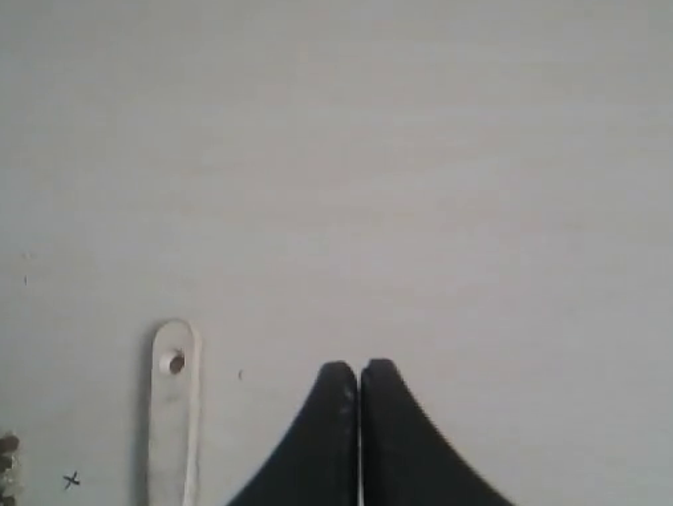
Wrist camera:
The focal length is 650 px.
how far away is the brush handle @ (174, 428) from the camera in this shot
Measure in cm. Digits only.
33

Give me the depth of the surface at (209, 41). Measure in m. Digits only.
0.40

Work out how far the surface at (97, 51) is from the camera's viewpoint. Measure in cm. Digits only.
42

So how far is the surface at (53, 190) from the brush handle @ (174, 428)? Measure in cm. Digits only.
16

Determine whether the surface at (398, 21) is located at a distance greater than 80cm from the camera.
no

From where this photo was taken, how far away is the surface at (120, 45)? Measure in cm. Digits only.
41

